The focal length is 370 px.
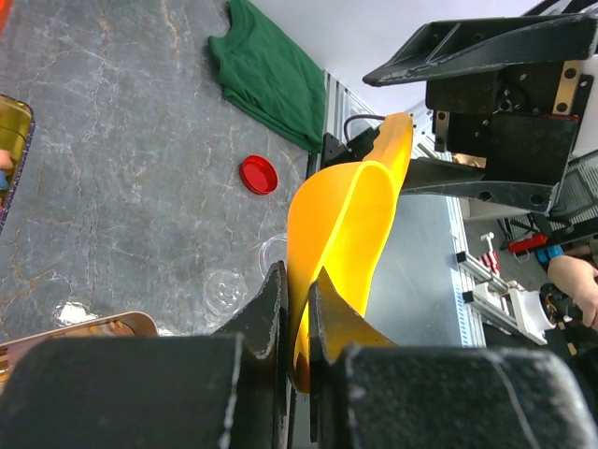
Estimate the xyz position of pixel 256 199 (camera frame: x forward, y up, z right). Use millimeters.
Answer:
(553, 39, -72)

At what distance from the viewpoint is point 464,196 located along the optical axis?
10.04 inches

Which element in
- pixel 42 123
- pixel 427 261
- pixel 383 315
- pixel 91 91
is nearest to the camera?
pixel 42 123

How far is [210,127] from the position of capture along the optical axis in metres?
0.545

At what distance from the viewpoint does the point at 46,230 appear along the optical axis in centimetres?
34.7

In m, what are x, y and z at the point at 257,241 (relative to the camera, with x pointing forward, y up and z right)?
(0.523, -0.023, -0.067)

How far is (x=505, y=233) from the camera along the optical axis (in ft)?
13.406

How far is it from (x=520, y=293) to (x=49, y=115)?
3.850 feet

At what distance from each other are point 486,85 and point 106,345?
27.2 cm

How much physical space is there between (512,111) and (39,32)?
49.9cm

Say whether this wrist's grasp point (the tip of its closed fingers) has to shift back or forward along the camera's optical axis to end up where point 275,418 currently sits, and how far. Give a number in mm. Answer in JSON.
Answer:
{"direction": "back", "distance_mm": 89}

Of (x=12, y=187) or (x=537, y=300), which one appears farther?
(x=537, y=300)

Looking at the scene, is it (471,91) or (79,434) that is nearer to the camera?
(79,434)

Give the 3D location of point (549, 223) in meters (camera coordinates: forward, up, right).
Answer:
(3.957, 0.029, 2.679)

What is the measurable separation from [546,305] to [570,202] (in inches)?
145.48

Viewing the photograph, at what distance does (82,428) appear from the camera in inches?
1.17

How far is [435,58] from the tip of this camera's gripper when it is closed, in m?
0.162

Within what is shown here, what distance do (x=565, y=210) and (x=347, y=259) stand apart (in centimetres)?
470.0

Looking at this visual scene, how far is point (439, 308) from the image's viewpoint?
0.808 meters

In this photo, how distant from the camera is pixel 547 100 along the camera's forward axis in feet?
0.761

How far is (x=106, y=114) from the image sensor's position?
1.429ft

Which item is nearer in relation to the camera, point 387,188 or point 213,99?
point 387,188

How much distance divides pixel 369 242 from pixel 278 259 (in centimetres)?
36.0

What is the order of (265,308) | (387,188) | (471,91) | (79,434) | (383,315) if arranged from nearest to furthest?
(79,434) → (265,308) → (387,188) → (471,91) → (383,315)

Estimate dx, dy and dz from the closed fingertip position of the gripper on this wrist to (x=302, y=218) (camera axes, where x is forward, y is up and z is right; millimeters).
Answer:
(2, 22, 1)

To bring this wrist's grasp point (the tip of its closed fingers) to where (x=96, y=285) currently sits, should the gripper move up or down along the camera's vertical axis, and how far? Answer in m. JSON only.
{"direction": "down", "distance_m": 0.041}

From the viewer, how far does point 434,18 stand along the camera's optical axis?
756 millimetres
